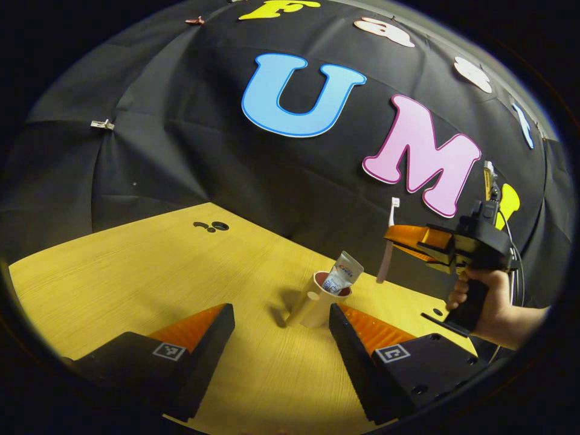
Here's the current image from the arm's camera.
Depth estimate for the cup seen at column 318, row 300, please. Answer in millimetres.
235 millimetres
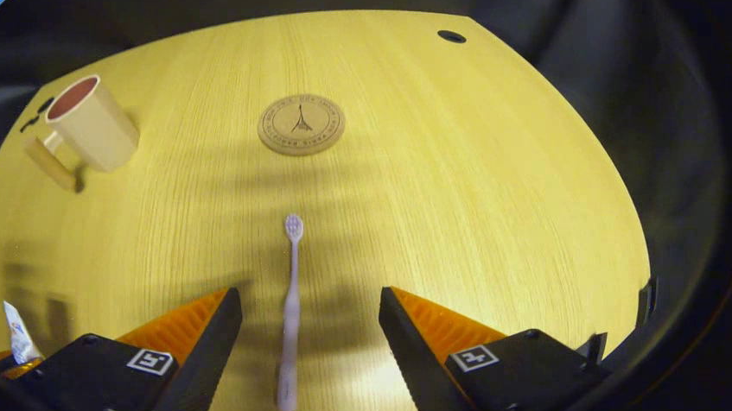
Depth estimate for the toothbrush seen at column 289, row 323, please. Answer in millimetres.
178 millimetres
